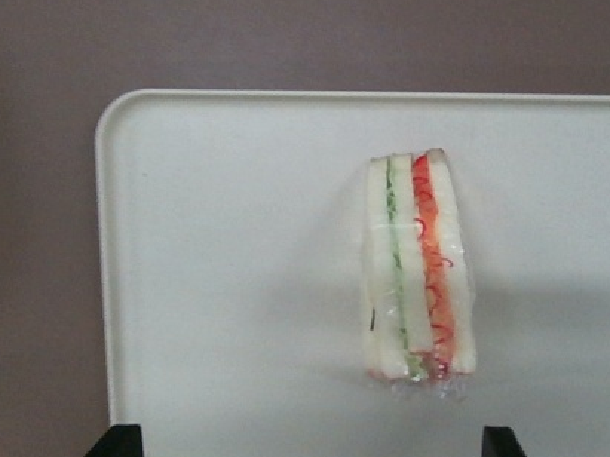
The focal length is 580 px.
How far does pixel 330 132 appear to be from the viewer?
14.22 inches

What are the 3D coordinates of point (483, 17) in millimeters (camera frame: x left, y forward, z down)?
(-109, 345, -129)

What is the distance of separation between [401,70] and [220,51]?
0.112m

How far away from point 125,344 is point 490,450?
306mm

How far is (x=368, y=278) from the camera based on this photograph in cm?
33.7

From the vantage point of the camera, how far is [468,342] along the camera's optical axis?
30.6 centimetres

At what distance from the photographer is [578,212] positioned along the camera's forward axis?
0.349m

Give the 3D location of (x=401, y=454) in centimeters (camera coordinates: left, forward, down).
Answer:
(-6.5, 37.8, 15.3)

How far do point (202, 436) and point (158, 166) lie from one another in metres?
0.182

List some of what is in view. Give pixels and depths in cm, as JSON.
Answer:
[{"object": "sandwich", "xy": [419, 270], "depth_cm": 31.8}]

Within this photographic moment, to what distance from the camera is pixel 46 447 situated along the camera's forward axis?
406mm

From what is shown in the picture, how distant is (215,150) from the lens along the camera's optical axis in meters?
0.370

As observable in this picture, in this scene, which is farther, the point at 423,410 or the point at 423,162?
the point at 423,410

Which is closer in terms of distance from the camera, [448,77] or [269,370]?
[448,77]

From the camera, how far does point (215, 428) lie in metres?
0.390

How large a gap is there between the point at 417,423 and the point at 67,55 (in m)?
0.325

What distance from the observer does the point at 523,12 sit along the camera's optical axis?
1.123 feet
